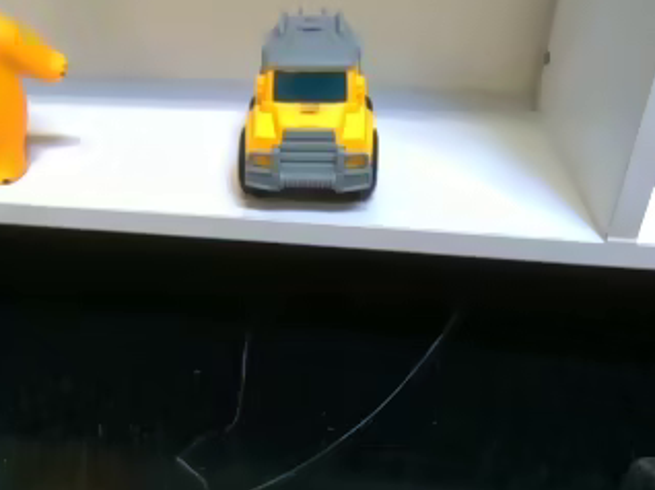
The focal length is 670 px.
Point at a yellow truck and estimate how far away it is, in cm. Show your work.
Position in the image: (309, 103)
Edge pixels: (253, 101), (372, 106)
Size in pixels = √((372 − 253)² + (106 − 101)²) = 119 px
True size ≈ 5.2 cm
Depth = focal length × true size / size in pixels = 670 × 5.2 / 119 = 29.3 cm
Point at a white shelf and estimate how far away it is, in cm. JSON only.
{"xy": [136, 184], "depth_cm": 32.9}
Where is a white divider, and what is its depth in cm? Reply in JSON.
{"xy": [629, 58], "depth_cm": 27.1}
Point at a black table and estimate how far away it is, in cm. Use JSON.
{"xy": [239, 431], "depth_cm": 31.4}
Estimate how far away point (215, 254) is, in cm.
44.4
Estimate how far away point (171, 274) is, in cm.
42.8
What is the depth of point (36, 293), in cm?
41.3
